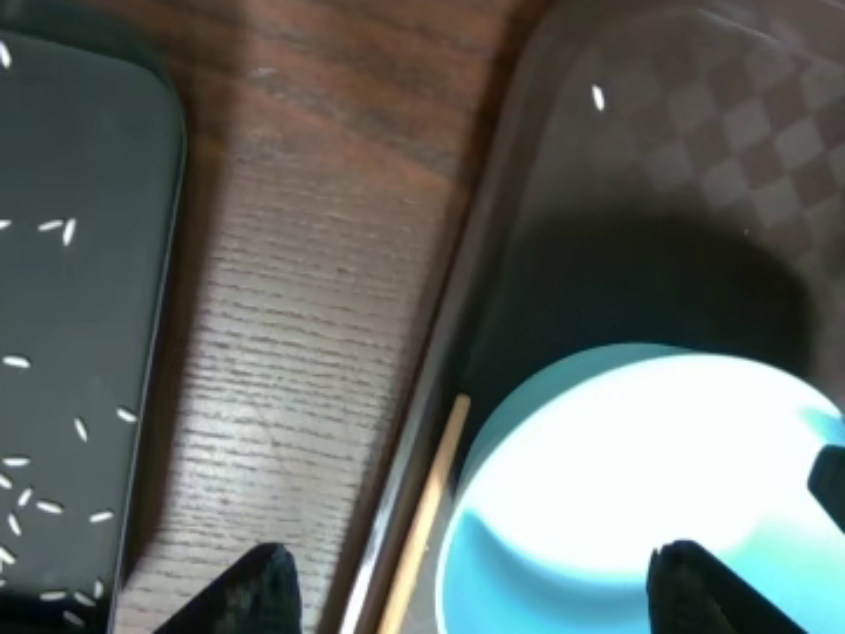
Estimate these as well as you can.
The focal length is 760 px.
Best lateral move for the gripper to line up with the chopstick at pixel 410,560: left.
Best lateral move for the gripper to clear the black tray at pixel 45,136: right.
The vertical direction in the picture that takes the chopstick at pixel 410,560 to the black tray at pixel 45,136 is up.
